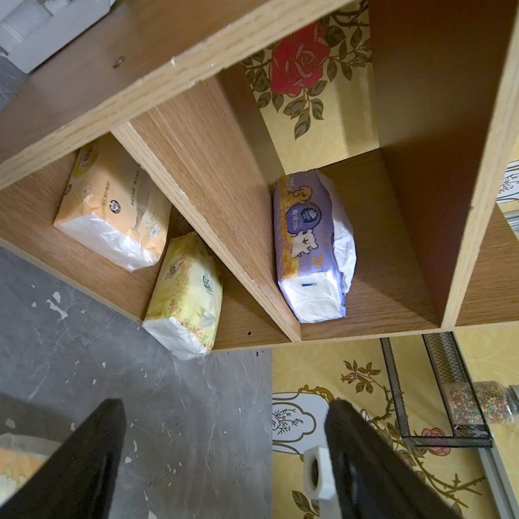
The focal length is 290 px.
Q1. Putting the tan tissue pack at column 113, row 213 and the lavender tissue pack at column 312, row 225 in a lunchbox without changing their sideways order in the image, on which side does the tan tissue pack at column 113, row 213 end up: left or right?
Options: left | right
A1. left

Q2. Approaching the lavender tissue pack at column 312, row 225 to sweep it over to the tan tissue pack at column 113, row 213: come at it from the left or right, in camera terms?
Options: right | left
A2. right

